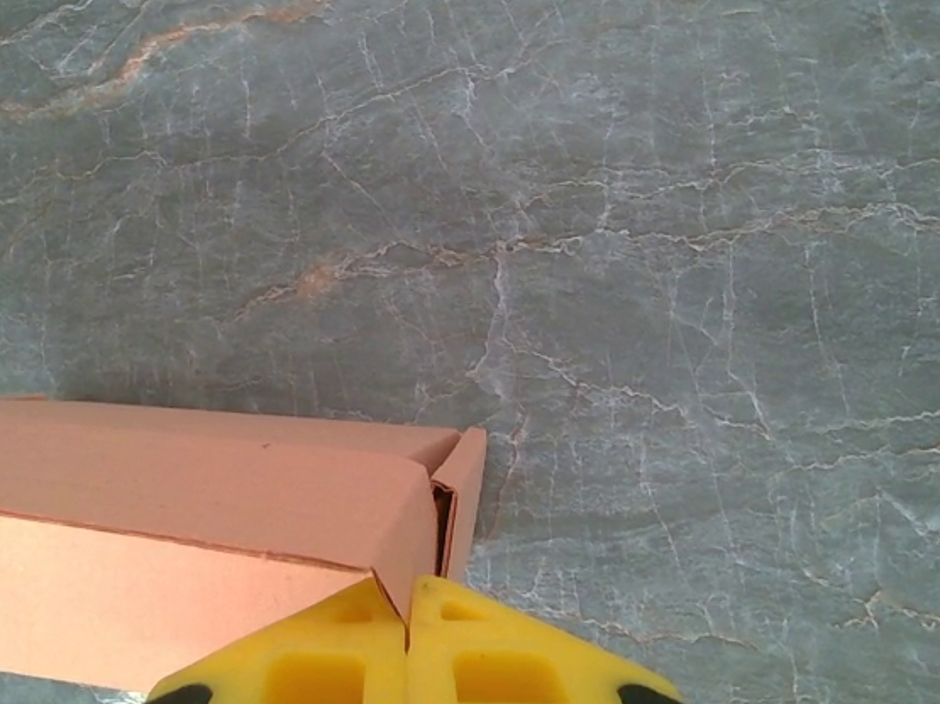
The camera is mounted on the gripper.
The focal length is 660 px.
For the next grasp on the box at (63, 540), shift left or shift right? Tell me briefly. -> Left.
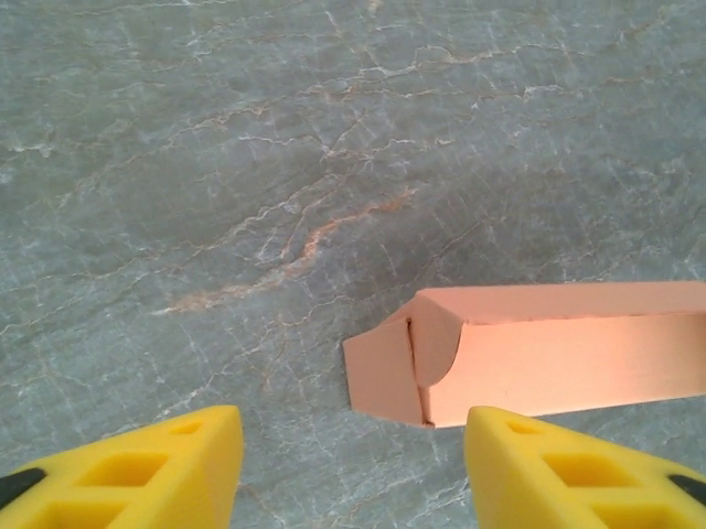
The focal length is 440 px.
For the next grasp on the paper box at (527, 349), shift left or shift right? Tell me briefly. -> Right.
